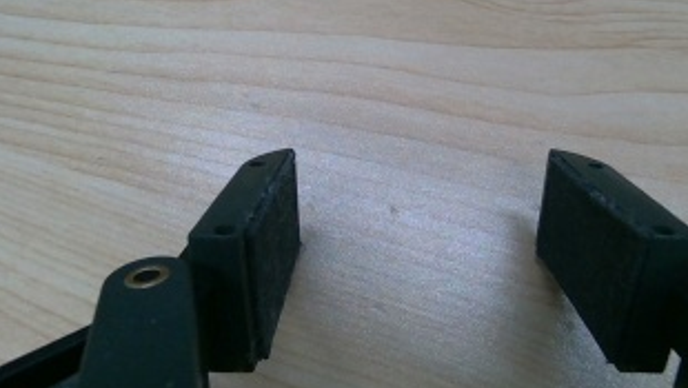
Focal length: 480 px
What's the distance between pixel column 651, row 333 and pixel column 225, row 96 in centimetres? 11.0
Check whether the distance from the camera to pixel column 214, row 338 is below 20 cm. yes
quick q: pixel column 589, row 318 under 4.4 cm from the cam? no
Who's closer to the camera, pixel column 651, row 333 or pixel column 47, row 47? pixel column 651, row 333
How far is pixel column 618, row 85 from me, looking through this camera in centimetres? 12.6
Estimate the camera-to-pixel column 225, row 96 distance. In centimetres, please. 13.2
